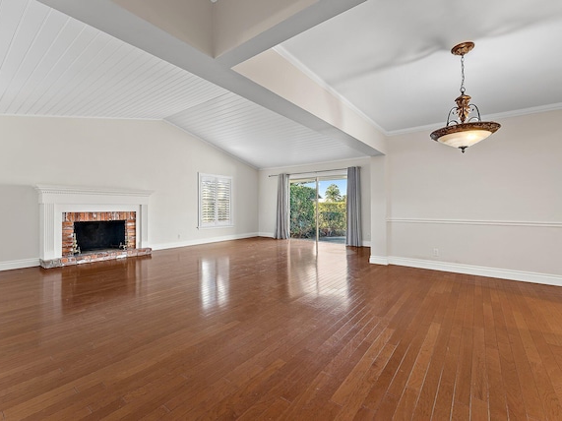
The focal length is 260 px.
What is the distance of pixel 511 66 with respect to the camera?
271cm

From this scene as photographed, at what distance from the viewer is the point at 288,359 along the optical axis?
1.97m

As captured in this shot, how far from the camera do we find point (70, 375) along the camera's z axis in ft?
5.93

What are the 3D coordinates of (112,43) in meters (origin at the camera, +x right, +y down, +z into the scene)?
(-1.90, -1.88, 2.98)

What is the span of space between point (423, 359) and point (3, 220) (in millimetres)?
6780

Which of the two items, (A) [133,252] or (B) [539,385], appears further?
(A) [133,252]

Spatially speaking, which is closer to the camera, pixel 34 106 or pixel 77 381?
pixel 77 381

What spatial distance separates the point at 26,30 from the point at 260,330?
3549 millimetres

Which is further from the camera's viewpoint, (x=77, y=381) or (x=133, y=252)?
(x=133, y=252)

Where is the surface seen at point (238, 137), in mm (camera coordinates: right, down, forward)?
(-1166, -2036, 7246)

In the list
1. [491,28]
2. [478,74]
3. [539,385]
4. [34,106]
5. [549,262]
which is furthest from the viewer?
[34,106]

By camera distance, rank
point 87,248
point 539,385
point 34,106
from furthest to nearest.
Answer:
point 87,248
point 34,106
point 539,385

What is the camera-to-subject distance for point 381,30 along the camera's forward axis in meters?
2.22

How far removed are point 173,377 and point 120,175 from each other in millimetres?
5805

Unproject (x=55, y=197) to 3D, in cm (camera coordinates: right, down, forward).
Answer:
(-441, -26, 519)

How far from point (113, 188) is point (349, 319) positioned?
600cm

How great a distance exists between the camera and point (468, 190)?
4364mm

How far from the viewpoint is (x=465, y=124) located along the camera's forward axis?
2.58 metres

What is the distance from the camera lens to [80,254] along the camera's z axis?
18.3 feet

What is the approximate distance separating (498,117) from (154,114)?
6916mm

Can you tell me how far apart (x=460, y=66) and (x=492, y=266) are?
323 centimetres

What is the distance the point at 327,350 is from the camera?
6.82 feet

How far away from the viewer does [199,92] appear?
4.89m
